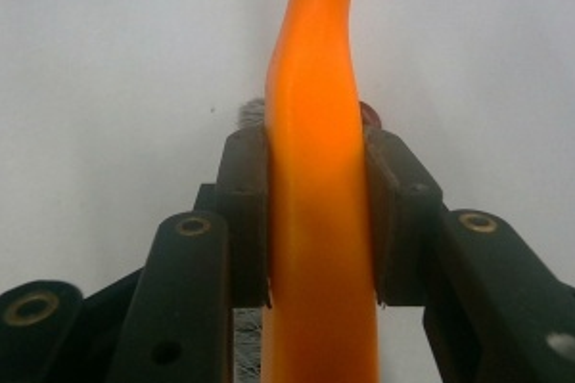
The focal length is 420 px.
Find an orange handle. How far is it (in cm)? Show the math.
Location: (321, 353)
Opposite edges: (271, 166), (363, 166)
Span in pixels = 363 - 271 = 92 px
Real span ~ 1.9 cm
Distance from the camera = focal length * real span / span in pixels = 420 * 1.9 / 92 = 8.7 cm
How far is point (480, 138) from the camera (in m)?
0.154
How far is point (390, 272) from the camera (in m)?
0.080
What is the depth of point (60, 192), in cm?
16.1
